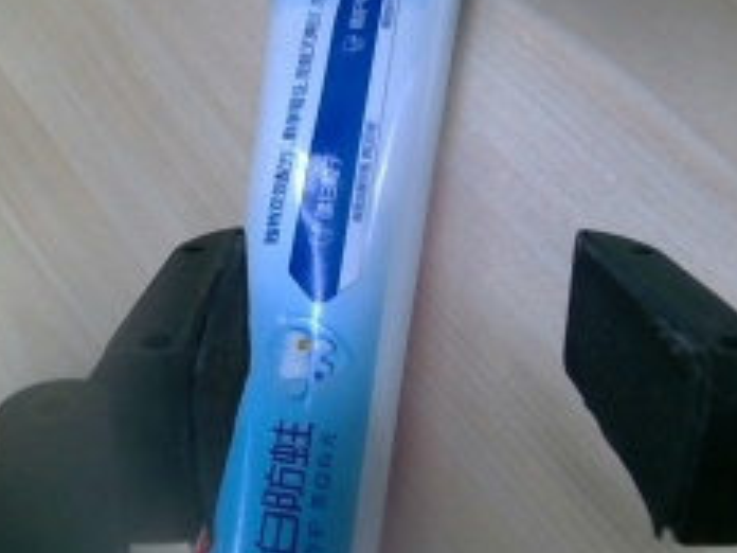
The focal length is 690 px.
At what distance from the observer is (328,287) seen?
0.461 ft

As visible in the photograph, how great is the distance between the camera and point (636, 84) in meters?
0.16

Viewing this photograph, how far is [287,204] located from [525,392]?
0.221 feet

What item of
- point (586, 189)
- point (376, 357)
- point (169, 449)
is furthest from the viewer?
point (586, 189)

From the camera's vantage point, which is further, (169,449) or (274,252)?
(274,252)

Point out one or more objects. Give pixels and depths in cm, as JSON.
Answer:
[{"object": "tube", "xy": [351, 144], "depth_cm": 14.9}]

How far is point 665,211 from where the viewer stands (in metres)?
0.16

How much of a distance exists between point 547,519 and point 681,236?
68 mm

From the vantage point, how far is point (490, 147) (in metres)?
0.17

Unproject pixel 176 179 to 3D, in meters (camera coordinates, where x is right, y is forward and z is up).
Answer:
(-0.053, 0.187, 0.027)

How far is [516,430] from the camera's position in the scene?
0.16 meters

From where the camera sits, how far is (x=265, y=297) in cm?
14.2

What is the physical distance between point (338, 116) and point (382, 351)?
53mm

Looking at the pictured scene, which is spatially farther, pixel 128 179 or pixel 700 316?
pixel 128 179

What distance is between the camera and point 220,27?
19.2 cm

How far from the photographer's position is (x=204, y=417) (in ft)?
0.25

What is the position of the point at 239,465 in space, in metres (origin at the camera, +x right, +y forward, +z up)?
(-0.025, 0.135, -0.036)
